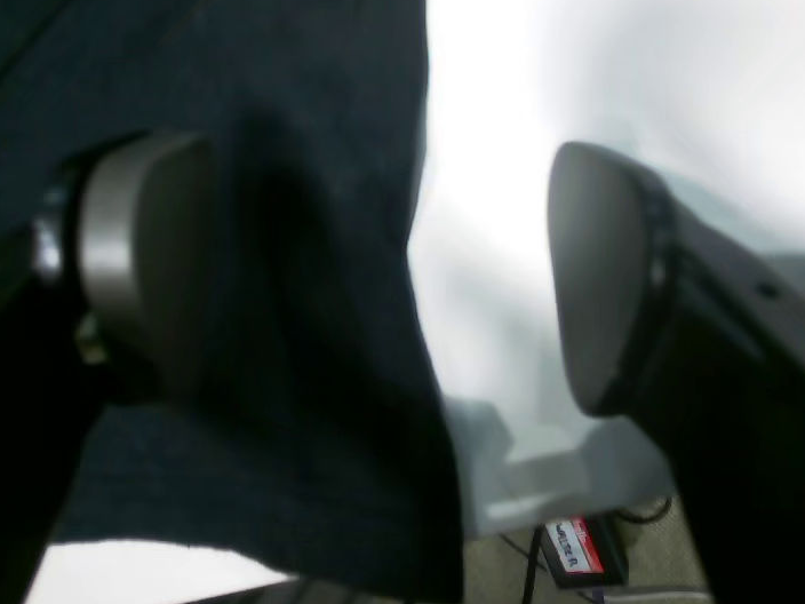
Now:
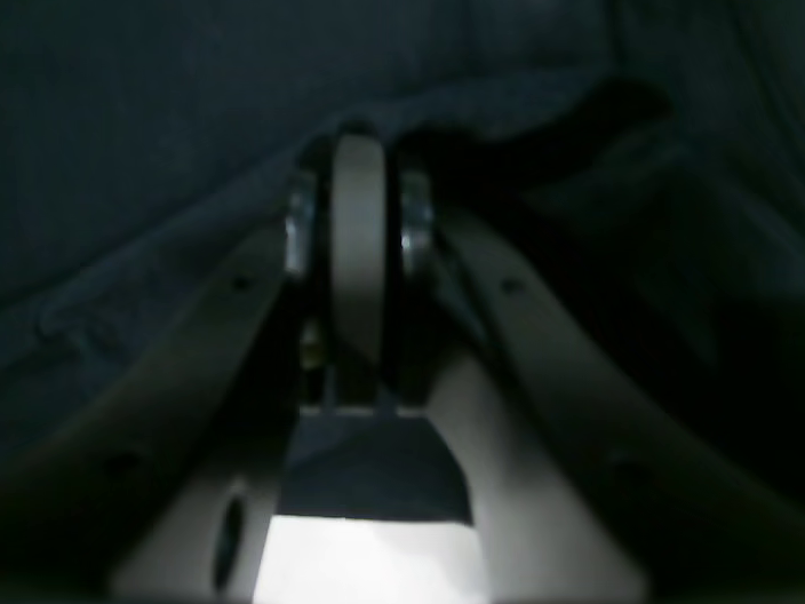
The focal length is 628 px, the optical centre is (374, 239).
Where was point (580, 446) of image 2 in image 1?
on the gripper
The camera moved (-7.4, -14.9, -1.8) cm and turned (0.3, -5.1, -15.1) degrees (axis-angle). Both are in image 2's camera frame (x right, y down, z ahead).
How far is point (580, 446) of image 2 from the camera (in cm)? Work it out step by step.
Same point in image 1: it moves with the camera, so can't triangulate
Estimated depth ≈ 5.9 cm
